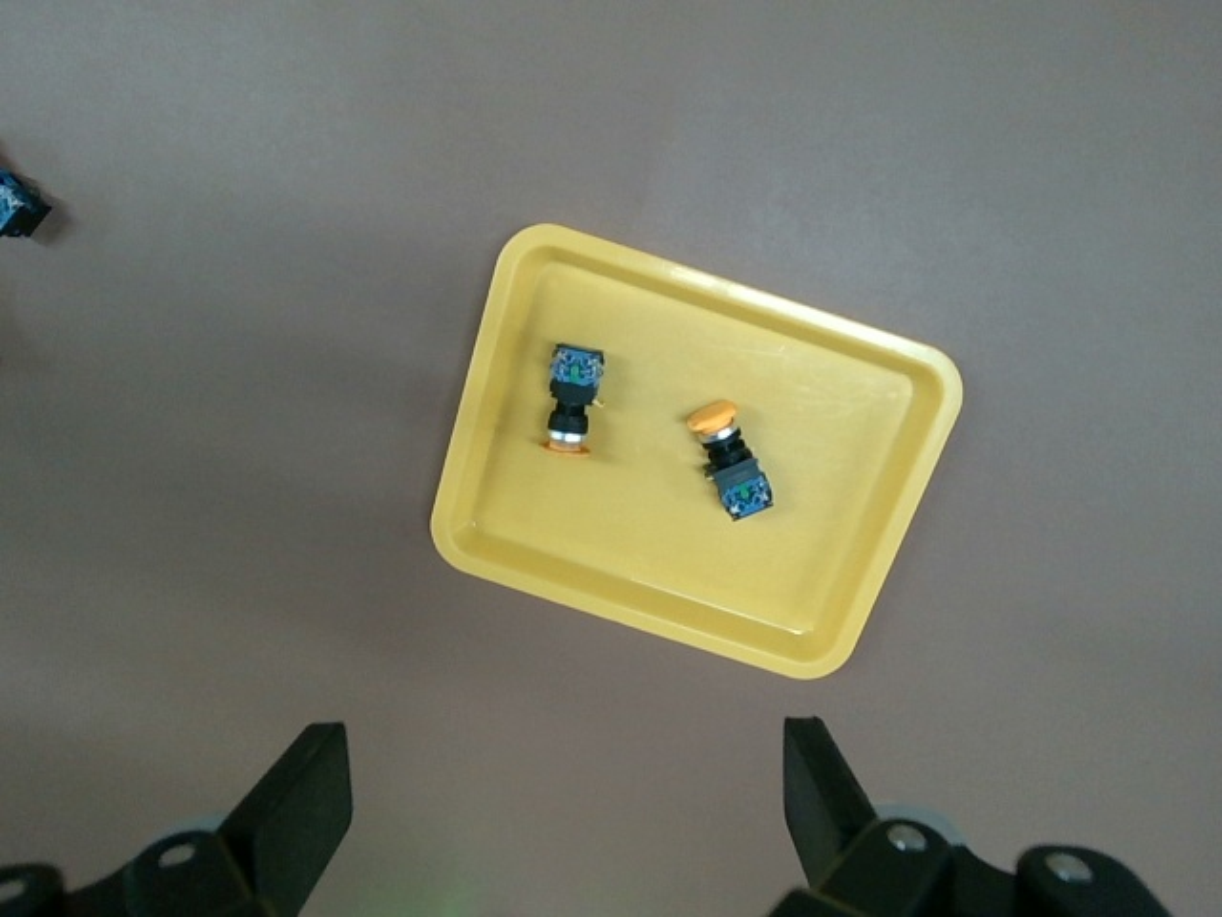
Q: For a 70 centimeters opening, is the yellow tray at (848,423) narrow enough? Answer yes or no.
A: Yes.
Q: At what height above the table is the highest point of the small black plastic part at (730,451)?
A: About 2.7 centimeters.
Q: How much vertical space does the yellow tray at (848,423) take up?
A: About 2.8 centimeters.
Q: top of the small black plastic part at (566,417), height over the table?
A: About 3.2 centimeters.
